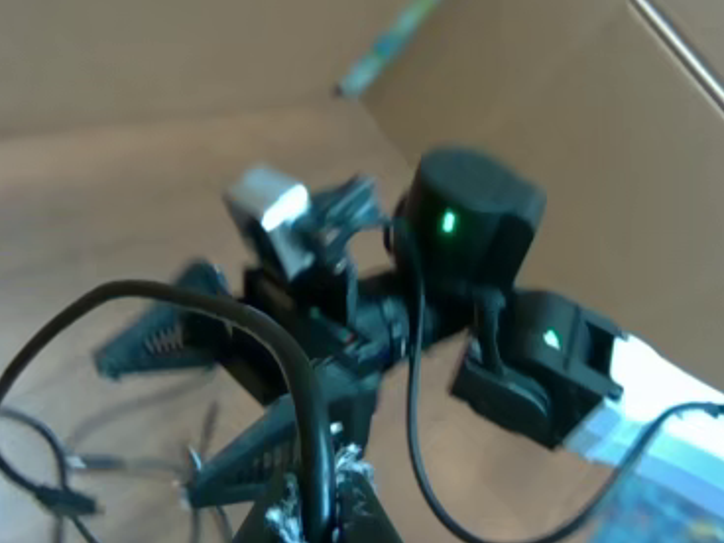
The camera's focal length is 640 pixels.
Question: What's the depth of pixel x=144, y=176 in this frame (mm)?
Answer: The camera is 787 mm from pixel x=144, y=176.

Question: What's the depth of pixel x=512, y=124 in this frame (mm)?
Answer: The camera is 1043 mm from pixel x=512, y=124.

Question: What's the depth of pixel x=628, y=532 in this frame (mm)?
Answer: The camera is 1137 mm from pixel x=628, y=532.

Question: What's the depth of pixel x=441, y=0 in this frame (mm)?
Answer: The camera is 1054 mm from pixel x=441, y=0.

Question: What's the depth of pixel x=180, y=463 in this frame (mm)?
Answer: The camera is 615 mm from pixel x=180, y=463.

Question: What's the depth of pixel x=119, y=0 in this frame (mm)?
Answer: The camera is 642 mm from pixel x=119, y=0.

